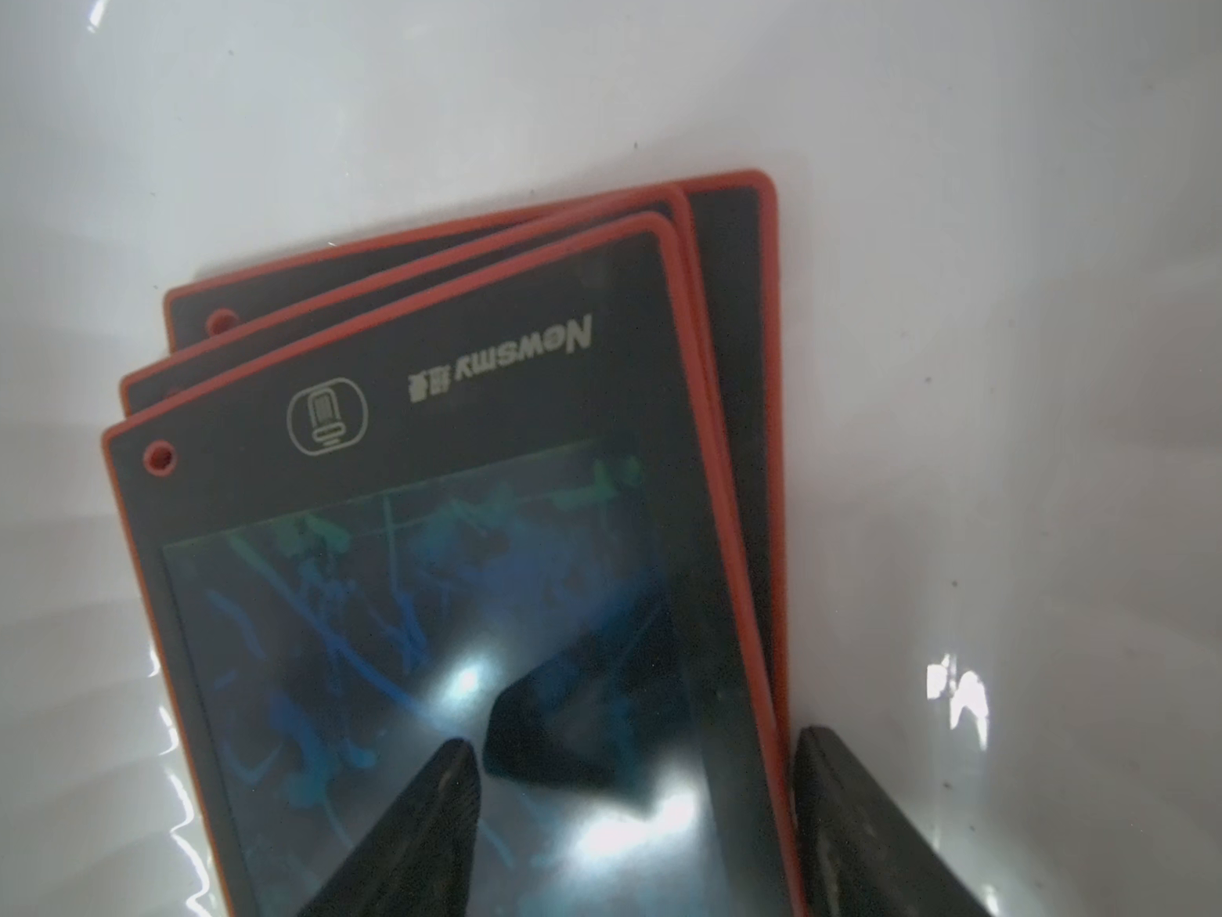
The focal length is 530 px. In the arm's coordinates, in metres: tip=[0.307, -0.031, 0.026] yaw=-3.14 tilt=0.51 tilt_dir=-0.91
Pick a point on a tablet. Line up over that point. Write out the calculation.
Tablet: pixel (431, 510)
Spot straight below the gripper: (584, 758)
Gap right in the picture ≈ -0.027 m
Gap up in the picture ≈ 0.041 m
Picture right, in the arm's axes = (cos(yaw), sin(yaw)) = (cos(-3.14), sin(-3.14)) = (-1.000, -0.002)
Picture up, in the arm's axes = (-sin(yaw), cos(yaw)) = (0.002, -1.000)
Move = gap right * picture right + gap up * picture up = -0.027 * (-1.000, -0.002) + 0.041 * (0.002, -1.000) = (0.027, -0.041) m
Goal = tip + move = (0.307, -0.031) + (0.027, -0.041) = (0.334, -0.072) m
Length of the move = sqrt(0.027^2 + (-0.041)^2) = 0.049 m
Lined up already (within 0.02 m)? 0.049 >= 0.02, so no
